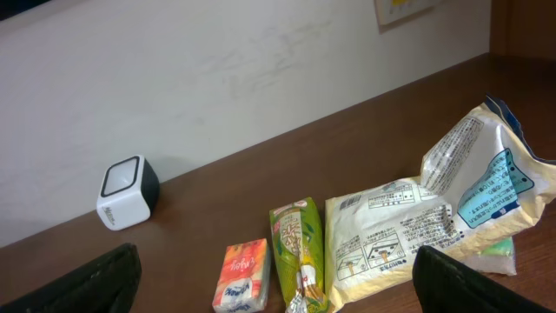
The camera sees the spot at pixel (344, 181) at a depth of 41.6 cm.
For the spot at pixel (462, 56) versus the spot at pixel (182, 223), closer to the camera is the spot at pixel (182, 223).
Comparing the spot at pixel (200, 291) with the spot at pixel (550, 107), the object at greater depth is the spot at pixel (550, 107).
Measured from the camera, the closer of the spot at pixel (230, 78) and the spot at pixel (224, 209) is the spot at pixel (224, 209).
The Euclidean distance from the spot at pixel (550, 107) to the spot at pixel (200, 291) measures 53.7 cm.
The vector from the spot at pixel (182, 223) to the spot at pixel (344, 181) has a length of 27.5 cm.
